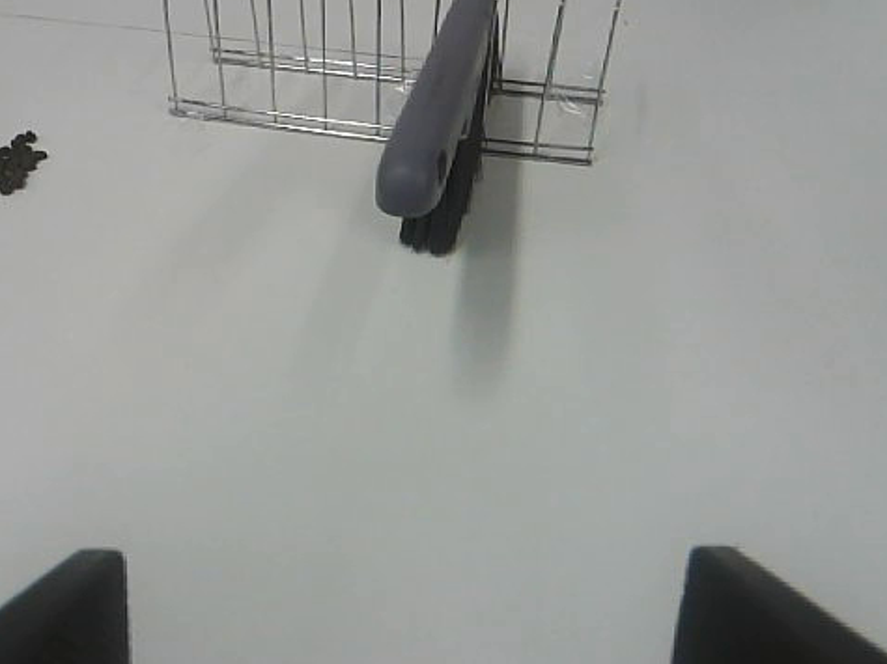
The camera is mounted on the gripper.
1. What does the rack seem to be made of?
It seems to be made of shiny metal wire.
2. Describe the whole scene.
A thin wire rack stands on a plain white surface, with a grey-handled object that has dark bristle-like tufts placed in it. A small cluster of dark lumps lies at the left edge. Two blurry black gripper fingers show in the bottom corners.
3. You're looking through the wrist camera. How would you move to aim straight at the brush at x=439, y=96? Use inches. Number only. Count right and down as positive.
1.0, -1.4
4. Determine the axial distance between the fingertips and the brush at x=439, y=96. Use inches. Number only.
14.8
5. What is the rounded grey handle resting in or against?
A wire rack
